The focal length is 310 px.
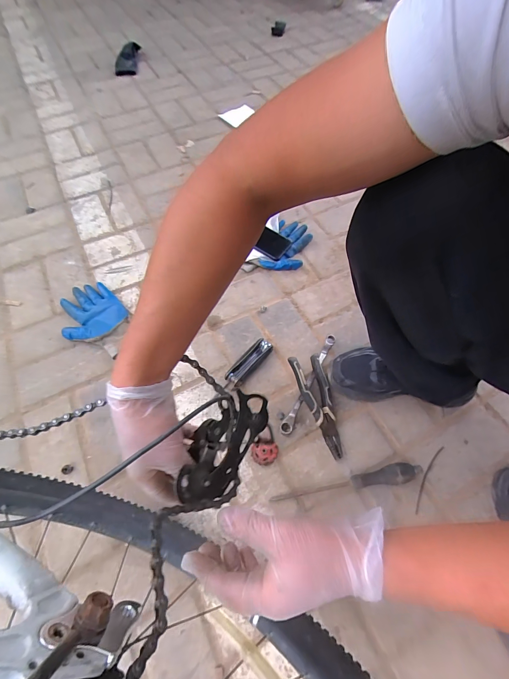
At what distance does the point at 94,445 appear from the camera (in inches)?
21.93

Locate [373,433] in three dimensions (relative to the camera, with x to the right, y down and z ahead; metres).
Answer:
(0.219, 0.173, 0.562)

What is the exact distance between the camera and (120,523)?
43.3cm

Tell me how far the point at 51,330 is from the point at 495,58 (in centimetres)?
77.1

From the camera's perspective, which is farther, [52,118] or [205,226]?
[52,118]

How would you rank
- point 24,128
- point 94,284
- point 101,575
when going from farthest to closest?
point 24,128, point 94,284, point 101,575

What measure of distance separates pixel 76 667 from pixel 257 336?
1.780 ft

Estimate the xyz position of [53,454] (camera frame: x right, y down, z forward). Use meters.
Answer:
(-0.359, 0.206, 0.547)

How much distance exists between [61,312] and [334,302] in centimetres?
61.4

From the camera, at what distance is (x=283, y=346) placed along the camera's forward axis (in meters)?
0.65

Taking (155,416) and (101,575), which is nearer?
(155,416)

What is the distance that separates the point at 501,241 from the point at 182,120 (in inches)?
42.39

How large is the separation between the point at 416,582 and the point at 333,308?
1.751 ft

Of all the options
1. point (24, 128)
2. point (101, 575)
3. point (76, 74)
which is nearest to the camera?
point (101, 575)

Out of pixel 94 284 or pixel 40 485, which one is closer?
pixel 40 485

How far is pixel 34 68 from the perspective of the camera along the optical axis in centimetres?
115.6

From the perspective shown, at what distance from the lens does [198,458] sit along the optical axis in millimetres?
330

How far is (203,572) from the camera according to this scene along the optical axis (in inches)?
10.19

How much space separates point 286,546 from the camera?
243 millimetres

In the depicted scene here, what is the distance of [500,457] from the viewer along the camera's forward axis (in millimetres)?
539

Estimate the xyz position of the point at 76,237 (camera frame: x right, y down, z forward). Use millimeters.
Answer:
(-462, -264, 796)

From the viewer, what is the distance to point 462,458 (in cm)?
54.1

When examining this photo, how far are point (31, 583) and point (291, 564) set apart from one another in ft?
0.57
